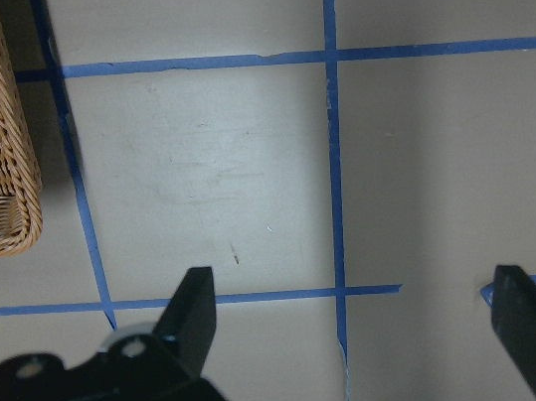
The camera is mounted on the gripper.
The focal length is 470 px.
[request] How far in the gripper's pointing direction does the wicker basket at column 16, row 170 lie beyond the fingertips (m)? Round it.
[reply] About 0.19 metres.
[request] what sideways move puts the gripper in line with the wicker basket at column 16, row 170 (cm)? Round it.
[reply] Left by 25 centimetres.
